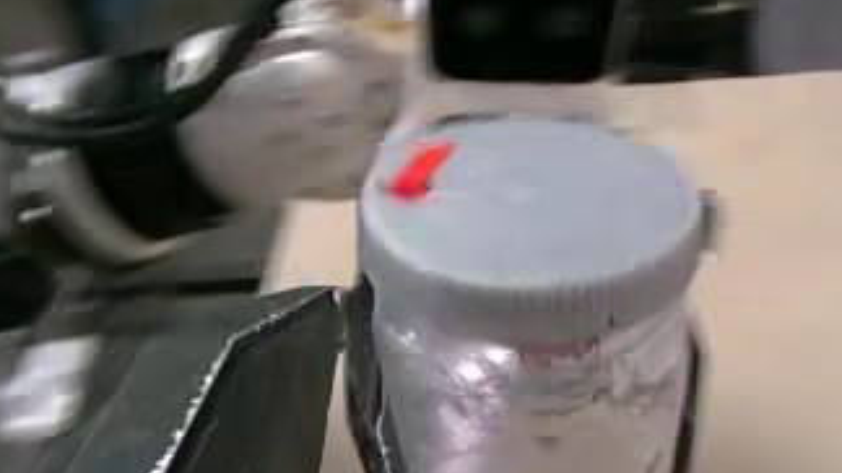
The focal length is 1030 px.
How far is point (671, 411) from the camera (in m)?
0.155
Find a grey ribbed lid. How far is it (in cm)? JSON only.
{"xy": [554, 230], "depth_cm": 14.1}
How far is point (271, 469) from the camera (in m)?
0.079
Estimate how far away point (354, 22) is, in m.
0.266
